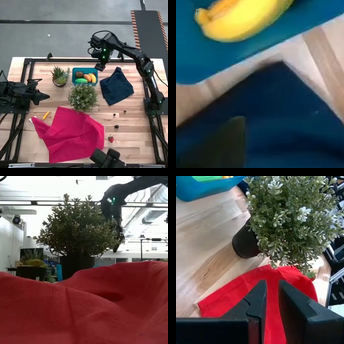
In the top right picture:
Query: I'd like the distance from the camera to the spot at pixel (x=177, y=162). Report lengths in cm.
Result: Roughly 7.3 centimetres from the viewpoint.
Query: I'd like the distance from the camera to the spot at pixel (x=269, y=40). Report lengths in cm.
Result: Roughly 18.4 centimetres from the viewpoint.
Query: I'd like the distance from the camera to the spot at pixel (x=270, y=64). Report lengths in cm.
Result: Roughly 24.1 centimetres from the viewpoint.
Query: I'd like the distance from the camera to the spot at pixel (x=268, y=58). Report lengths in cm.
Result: Roughly 24.0 centimetres from the viewpoint.
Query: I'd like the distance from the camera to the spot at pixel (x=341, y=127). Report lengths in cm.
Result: Roughly 22.9 centimetres from the viewpoint.
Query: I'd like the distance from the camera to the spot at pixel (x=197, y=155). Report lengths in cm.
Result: Roughly 7.7 centimetres from the viewpoint.
